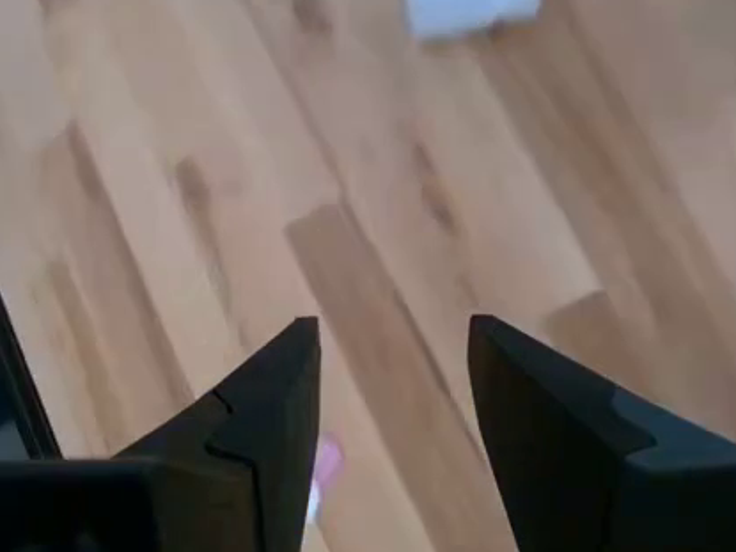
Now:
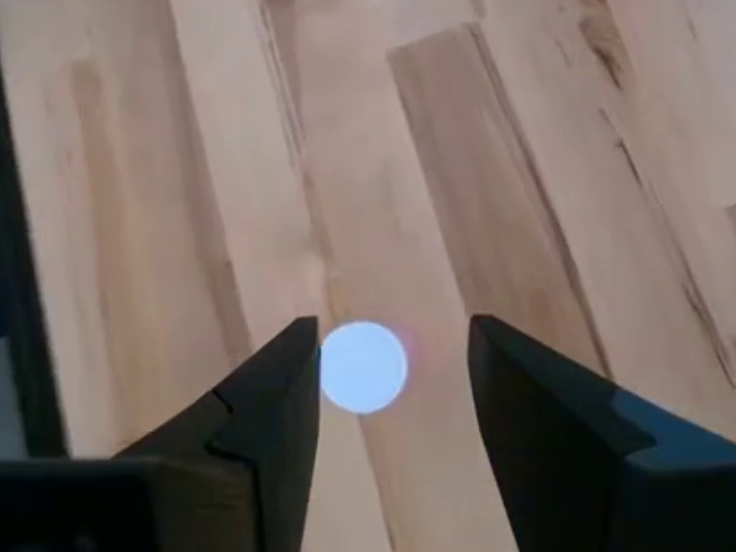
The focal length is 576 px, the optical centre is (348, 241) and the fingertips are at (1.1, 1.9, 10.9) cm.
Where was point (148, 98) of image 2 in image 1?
[110, 284]
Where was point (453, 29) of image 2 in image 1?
[328, 204]
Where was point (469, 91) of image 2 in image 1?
[347, 251]
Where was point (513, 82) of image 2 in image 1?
[378, 240]
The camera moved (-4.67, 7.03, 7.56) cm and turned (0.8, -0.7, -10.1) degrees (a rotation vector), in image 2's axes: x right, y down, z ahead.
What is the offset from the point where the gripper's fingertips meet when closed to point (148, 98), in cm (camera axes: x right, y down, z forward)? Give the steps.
In image 1: (110, 284)
Lens distortion: small
Corrected for the turn = (110, 284) rotated by (-0.8, 0.7, 10.1) degrees = (113, 250)
Shift in y = 250 - 98 = 152 px
Pixels from centre = 250 - 241 = 9 px
Depth = (focal length * move down - pixels from centre * move ahead) / shift = (576 * 7.03 - 9 * 7.56) / 152 = (4049.28 - 68.04) / 152 = 3981.24 / 152 = 26.2 cm
Right of the camera = (x - centre x) * depth / focal length = (148 - 348) * 26.2 / 576 = -9.1 cm
Down from the camera = (y - centre y) * depth / focal length = (98 - 241) * 26.2 / 576 = -6.5 cm
Offset = (right, down, depth) - fingertips = (-9.1, -6.5, 26.2) - (1.1, 1.9, 10.9) = (-10.2, -8.4, 15.3) cm
Would closing now pinch that exact spot? no
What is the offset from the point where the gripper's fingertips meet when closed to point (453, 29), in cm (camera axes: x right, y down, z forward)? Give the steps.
In image 1: (328, 204)
Lens distortion: small
Corrected for the turn = (328, 204) rotated by (-0.8, 0.7, 10.1) degrees = (341, 210)
Shift in y = 210 - 29 = 181 px
Pixels from centre = 210 - 241 = -31 px
Depth = (focal length * move down - pixels from centre * move ahead) / shift = (576 * 7.03 - (-31) * 7.56) / 181 = (4049.28 - (-234.36)) / 181 = 4283.64 / 181 = 23.7 cm
Right of the camera = (x - centre x) * depth / focal length = (453 - 348) * 23.7 / 576 = 4.3 cm
Down from the camera = (y - centre y) * depth / focal length = (29 - 241) * 23.7 / 576 = -8.7 cm
Offset = (right, down, depth) - fingertips = (4.3, -8.7, 23.7) - (1.1, 1.9, 10.9) = (3.2, -10.6, 12.8) cm
Would closing now pinch that exact spot? no
